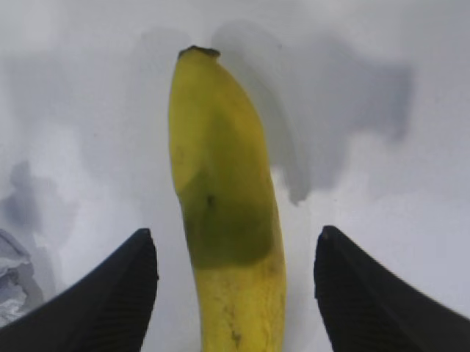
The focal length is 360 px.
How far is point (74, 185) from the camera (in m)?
0.15
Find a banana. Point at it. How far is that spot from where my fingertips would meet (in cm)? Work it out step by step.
Where the fingertips would meet: at (233, 237), depth ~ 12.1 cm
Banana: at (221, 174), depth ~ 11.2 cm
Forward = object depth - fingertip depth = 11.2 - 12.1 = -0.9 cm
Right of the fingertips ~ -0.4 cm
Down from the fingertips ~ -2.2 cm
Straight-line distance = sqrt(forward**2 + right**2 + down**2) = sqrt((-0.9)**2 + (-0.4)**2 + (-2.2)**2) = 2.4 cm
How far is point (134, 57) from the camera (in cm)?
13.7
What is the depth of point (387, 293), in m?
0.08
